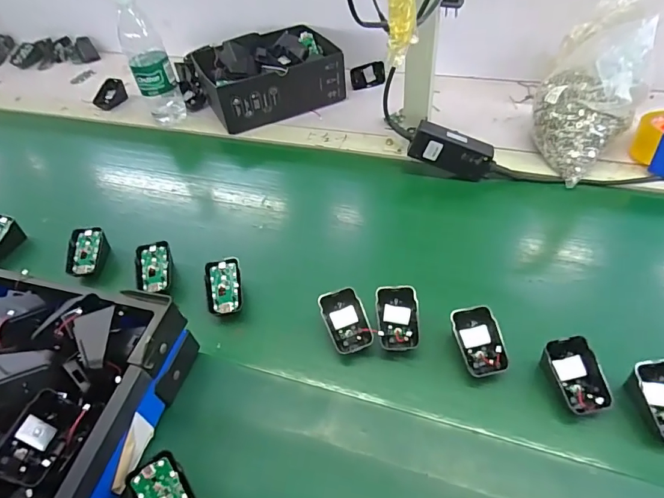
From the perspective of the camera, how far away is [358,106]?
821 mm

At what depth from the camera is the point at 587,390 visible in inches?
16.52

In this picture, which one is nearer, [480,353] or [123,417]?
[123,417]

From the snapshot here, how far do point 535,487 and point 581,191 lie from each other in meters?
0.43

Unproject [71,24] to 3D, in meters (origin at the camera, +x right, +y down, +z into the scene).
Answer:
(-0.731, -0.630, 1.225)

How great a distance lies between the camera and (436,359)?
0.48 meters

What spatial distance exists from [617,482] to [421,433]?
16.4cm

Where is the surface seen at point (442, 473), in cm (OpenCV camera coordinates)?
(9.8, 19.9, 38.6)

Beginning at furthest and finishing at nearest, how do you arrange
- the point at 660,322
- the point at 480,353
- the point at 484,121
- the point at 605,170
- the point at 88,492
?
the point at 484,121 > the point at 605,170 > the point at 660,322 > the point at 480,353 > the point at 88,492

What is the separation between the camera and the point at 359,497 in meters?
0.39

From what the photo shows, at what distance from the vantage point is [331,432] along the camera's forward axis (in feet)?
1.38

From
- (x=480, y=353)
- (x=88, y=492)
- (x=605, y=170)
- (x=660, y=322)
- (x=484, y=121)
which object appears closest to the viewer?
(x=88, y=492)

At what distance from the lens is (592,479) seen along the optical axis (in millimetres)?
374

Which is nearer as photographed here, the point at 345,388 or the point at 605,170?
the point at 345,388

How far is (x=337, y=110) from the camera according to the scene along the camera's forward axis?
82.0 cm

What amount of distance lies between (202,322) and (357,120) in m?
0.46

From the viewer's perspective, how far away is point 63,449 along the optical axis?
0.37 metres

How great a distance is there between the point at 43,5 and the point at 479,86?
115.7 centimetres

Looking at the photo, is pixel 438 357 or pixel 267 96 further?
pixel 267 96

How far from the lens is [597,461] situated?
0.40 metres

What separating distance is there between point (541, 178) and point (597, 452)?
15.10 inches

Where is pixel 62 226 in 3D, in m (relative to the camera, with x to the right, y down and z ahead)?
(-0.424, -0.036, 0.686)

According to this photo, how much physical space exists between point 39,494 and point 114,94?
0.80 meters
